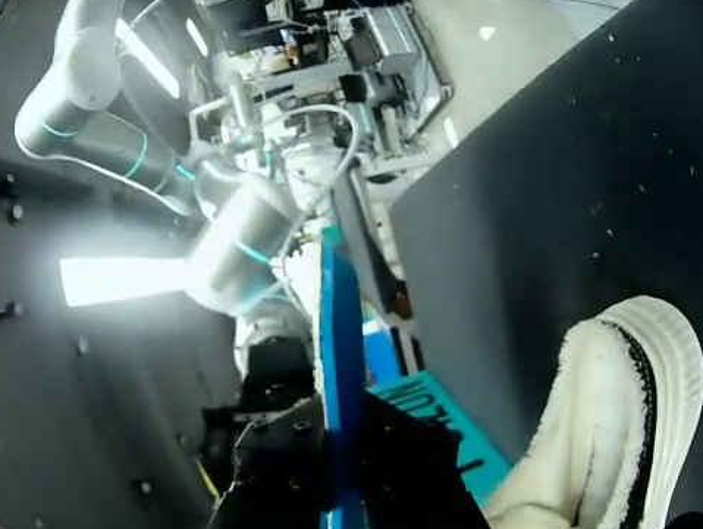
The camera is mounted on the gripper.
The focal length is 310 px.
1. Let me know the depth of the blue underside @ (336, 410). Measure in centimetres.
8.1
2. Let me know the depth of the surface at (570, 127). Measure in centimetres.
13.0
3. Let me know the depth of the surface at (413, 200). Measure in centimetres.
47.4
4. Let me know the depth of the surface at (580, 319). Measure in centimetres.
16.1
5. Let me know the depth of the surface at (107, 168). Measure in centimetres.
38.0
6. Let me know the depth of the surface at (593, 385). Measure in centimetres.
9.6
